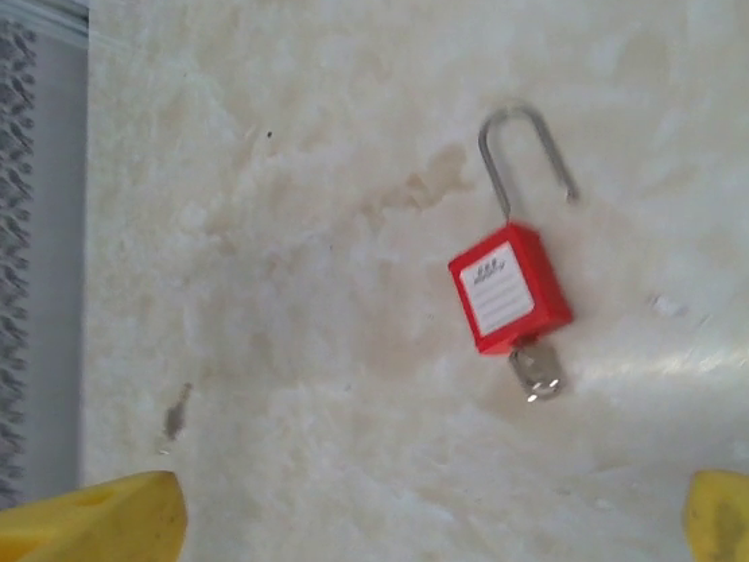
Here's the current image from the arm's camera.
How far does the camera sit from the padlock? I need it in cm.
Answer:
21.5 cm.
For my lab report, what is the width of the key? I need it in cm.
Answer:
1.9 cm.
